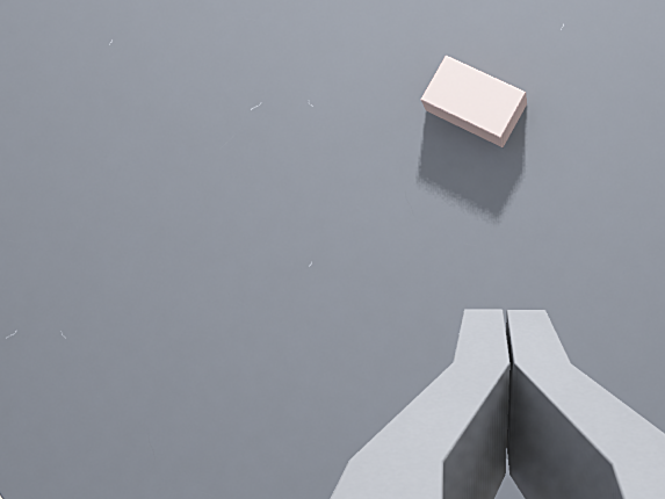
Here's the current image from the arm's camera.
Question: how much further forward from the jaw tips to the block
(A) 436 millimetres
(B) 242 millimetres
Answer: B

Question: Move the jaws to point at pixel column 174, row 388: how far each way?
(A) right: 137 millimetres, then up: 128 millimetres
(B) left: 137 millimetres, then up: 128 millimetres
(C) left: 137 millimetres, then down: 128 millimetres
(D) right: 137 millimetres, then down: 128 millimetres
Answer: C

